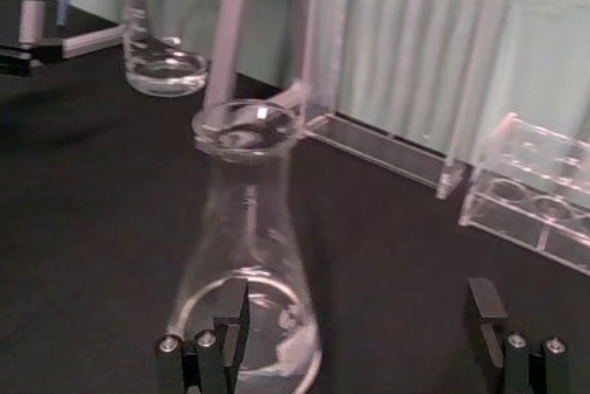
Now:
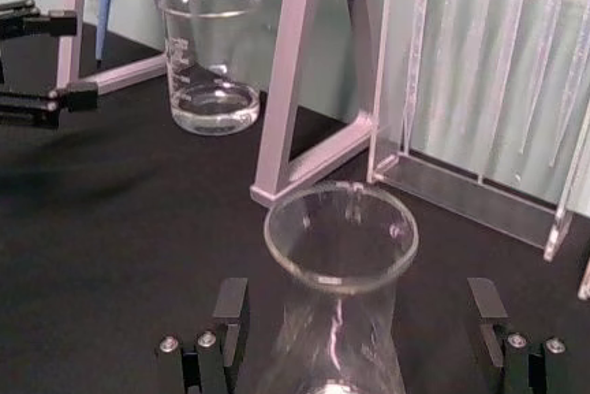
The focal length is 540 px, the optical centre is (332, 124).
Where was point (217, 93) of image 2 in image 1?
[169, 61]
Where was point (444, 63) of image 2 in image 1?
[365, 37]
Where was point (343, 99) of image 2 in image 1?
[281, 69]
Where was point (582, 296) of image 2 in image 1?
[462, 223]
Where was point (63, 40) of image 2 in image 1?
[27, 7]
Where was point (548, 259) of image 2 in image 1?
[441, 197]
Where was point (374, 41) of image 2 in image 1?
[307, 17]
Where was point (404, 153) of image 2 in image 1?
[331, 115]
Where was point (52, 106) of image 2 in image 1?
[26, 56]
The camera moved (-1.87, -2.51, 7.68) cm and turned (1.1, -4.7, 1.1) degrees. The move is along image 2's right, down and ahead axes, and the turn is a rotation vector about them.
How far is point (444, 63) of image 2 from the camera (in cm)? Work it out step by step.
In image 1: (365, 37)
Lens distortion: small
With the camera's turn undone = (365, 37) rotated by (-1.1, 4.7, -1.1) degrees = (408, 46)
Parallax in x = 408 - 444 = -36 px
Pixels from centre = 408 - 332 = 76 px
Depth = (focal length * move right - pixels from centre * move ahead) / parallax = (540 * (-1.87) - 76 * 7.68) / (-36) = (-1009.8 - 583.68) / (-36) = -1593.48 / (-36) = 44.3 cm
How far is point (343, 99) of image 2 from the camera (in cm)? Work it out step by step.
In image 1: (281, 69)
Lens distortion: small
With the camera's turn undone = (281, 69) rotated by (-1.1, 4.7, -1.1) degrees = (325, 80)
Parallax in y = 80 - 99 = -19 px
Pixels from centre = 80 - 124 = -44 px
Depth = (focal length * move down - pixels from centre * move ahead) / parallax = (540 * (-2.51) - (-44) * 7.68) / (-19) = (-1355.4 - (-337.92)) / (-19) = -1017.48 / (-19) = 53.6 cm
